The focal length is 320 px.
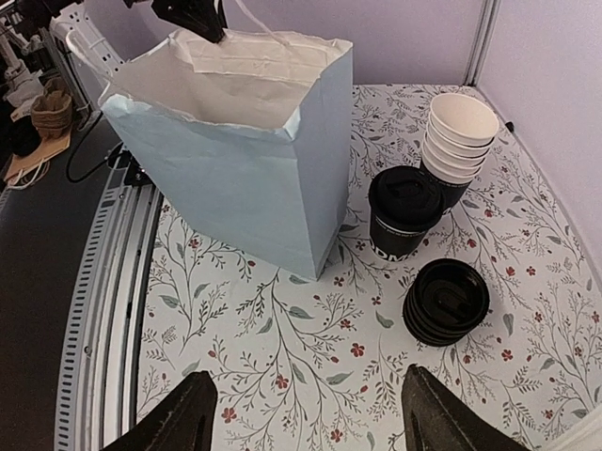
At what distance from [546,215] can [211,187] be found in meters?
0.54

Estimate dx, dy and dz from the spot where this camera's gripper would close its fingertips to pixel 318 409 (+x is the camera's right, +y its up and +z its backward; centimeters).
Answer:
(1.6, -15.5, -22.3)

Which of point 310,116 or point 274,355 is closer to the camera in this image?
point 310,116

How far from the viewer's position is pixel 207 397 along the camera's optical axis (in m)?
0.09

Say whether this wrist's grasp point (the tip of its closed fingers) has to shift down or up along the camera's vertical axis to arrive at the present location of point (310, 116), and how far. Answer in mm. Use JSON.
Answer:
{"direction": "up", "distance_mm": 123}

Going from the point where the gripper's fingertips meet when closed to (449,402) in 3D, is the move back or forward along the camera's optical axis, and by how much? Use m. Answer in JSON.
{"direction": "back", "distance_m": 0.025}

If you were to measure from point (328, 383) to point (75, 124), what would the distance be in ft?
2.74

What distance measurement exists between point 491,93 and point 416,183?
54.4cm

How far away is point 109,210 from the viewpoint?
0.50 meters

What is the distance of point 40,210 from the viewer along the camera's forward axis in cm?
50.8

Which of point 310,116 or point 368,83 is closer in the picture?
point 310,116

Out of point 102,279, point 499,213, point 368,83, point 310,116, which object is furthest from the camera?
point 368,83

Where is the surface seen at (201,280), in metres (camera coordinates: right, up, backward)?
(-0.137, -0.078, -0.417)

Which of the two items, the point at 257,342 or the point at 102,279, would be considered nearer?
the point at 257,342

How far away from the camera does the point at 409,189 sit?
0.34 m

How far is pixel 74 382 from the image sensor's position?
0.33 metres

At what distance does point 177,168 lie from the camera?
0.963 feet

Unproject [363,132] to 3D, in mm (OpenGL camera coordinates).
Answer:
(114, 169, -577)

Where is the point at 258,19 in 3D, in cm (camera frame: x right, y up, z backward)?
(-9.5, 44.0, -59.1)

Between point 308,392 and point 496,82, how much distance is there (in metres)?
0.77

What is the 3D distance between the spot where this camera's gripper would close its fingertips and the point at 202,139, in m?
0.20

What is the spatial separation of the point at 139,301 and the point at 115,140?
41.0 cm

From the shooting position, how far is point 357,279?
408 millimetres

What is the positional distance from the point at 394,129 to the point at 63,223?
0.66m

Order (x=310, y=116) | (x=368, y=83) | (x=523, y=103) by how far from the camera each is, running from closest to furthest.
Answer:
(x=310, y=116) → (x=523, y=103) → (x=368, y=83)

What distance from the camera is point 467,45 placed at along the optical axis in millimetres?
653

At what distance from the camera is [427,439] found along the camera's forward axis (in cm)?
7.2
